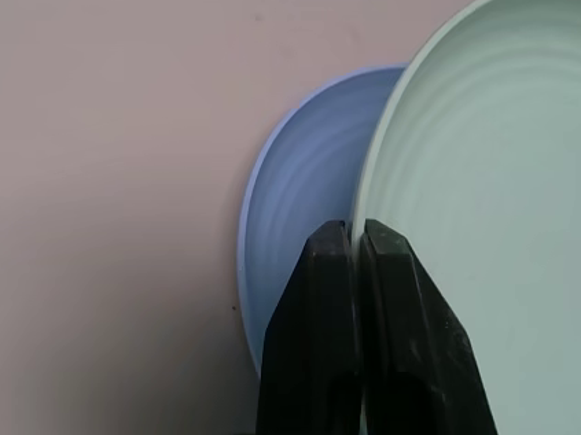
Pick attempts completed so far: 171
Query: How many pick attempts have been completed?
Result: 171 pick attempts have been completed.
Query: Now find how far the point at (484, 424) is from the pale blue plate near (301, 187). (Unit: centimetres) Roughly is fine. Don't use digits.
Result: Fifteen centimetres.
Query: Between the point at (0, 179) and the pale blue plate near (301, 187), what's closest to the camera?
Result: The point at (0, 179).
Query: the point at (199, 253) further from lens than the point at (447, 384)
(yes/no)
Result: Yes.
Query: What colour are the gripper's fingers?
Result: Black.
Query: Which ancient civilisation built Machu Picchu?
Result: Machu Picchu was built by the Inca.
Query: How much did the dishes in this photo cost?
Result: Can't tell from the photo.
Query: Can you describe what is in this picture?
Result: A gripper is holding the rim of a round, pale green dish above a similar blue one on a plain, pinkish surface.
